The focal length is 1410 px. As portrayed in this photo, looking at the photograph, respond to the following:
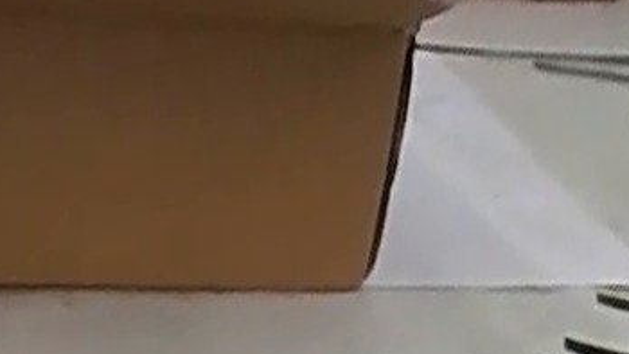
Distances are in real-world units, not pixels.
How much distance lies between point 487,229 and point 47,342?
539mm

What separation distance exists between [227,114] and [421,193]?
23.1 centimetres

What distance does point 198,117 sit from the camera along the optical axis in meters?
1.393

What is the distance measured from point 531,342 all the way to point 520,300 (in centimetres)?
5.1

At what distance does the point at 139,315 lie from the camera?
0.890 meters

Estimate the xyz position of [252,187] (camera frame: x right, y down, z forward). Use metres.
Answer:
(-0.067, 0.012, 1.523)

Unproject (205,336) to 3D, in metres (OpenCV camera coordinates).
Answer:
(-0.068, 0.099, 0.868)

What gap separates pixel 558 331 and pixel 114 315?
0.940 ft

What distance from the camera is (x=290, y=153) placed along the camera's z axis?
1.455m

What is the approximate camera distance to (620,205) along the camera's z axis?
4.336 feet

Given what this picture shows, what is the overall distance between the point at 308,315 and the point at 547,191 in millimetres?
457

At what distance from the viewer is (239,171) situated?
4.915 feet

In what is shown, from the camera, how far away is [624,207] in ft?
4.346

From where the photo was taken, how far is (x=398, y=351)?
862 mm

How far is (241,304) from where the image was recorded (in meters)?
0.915

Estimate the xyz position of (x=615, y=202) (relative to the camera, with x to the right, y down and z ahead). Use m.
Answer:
(0.282, 0.024, 1.321)

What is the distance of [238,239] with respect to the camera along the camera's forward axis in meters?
1.646
